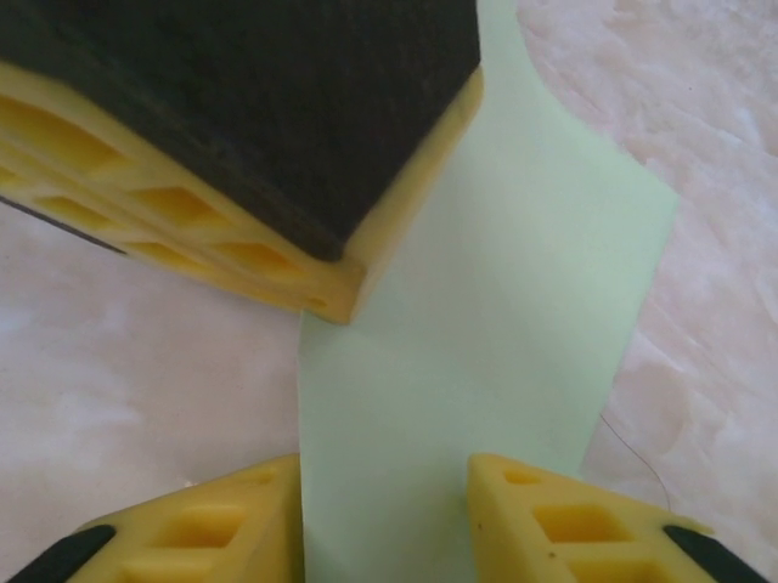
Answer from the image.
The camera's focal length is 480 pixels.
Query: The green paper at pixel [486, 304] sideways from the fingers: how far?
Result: right 2.5 centimeters
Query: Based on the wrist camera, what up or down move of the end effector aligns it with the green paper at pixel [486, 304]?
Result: up 1.6 centimeters
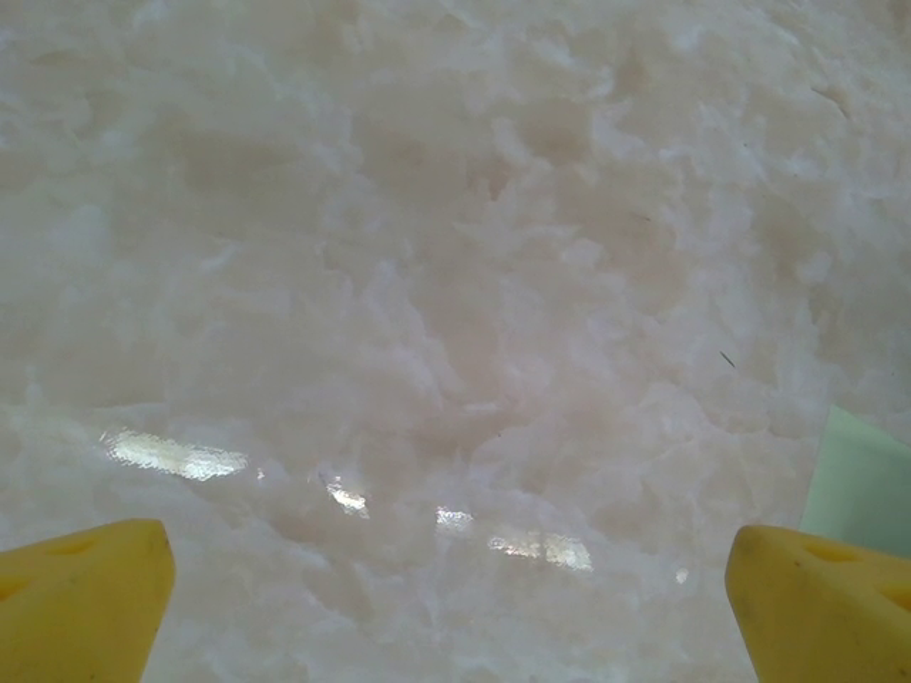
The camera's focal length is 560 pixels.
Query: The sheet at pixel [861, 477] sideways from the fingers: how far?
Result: right 20.2 centimeters
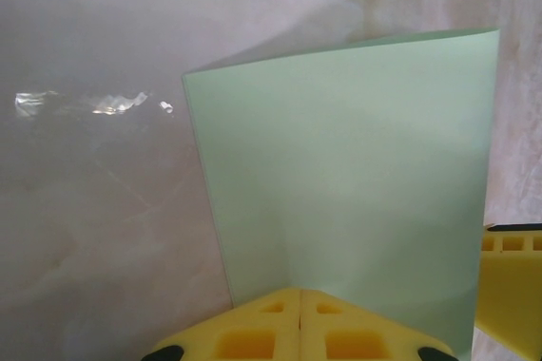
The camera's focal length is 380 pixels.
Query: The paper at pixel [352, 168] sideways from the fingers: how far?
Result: right 1.1 centimeters
